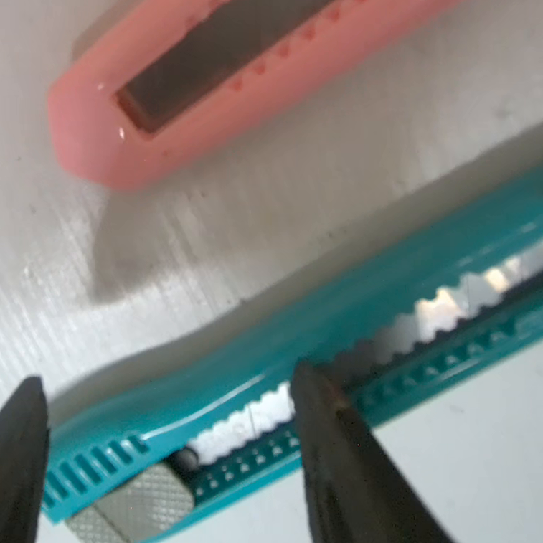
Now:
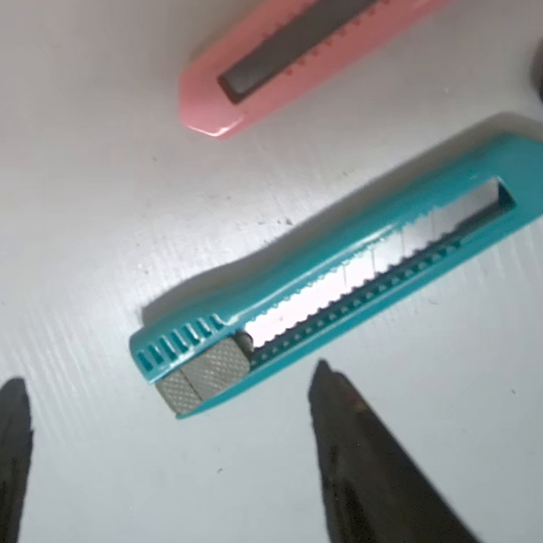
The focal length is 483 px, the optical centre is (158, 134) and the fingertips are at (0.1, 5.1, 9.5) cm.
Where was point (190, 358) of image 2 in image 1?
[107, 491]
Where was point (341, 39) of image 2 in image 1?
[332, 26]
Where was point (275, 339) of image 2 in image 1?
[230, 456]
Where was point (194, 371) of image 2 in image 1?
[115, 508]
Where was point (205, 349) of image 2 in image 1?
[127, 481]
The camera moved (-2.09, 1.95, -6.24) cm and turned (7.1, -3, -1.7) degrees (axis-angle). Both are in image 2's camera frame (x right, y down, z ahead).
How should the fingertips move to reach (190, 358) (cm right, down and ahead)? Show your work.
In image 1: (107, 491)
Lens distortion: small
Corrected for the turn = (107, 491) rotated by (-7.1, 3, 1.7) degrees = (116, 590)
Parallax in y = 590 − 358 = 232 px
Pixels from centre = 590 − 134 = 456 px
Depth = (focal length × move down − pixels from centre × move ahead) ÷ parallax = (483 × 1.95 − 456 × (-6.24)) ÷ 232 = (941.85 − (-2845.44)) ÷ 232 = 3787.29 ÷ 232 = 16.3 cm
Right of the camera ≈ 1.1 cm
Down from the camera ≈ 7.0 cm
From the fingertips = (right, down, depth) − fingertips = (1.1, 7.0, 16.3) − (0.1, 5.1, 9.5) = (1.0, 1.9, 6.8) cm
Between the fingers? no
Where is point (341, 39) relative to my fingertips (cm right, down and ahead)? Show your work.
In image 1: (332, 26)
Lens distortion: small
Corrected for the turn = (332, 26) rotated by (-7.1, 3, 1.7) degrees = (360, 91)
Parallax in y = 91 − 39 = 52 px
Pixels from centre = 91 − 134 = -43 px
Depth = (focal length × move down − pixels from centre × move ahead) ÷ parallax = (483 × 1.95 − (-43) × (-6.24)) ÷ 52 = (941.85 − 268.32) ÷ 52 = 673.53 ÷ 52 = 13.0 cm
Right of the camera ≈ 4.9 cm
Down from the camera ≈ -2.4 cm
From the fingertips = (right, down, depth) − fingertips = (4.9, -2.4, 13.0) − (0.1, 5.1, 9.5) = (4.8, -7.5, 3.5) cm
Between the fingers? no
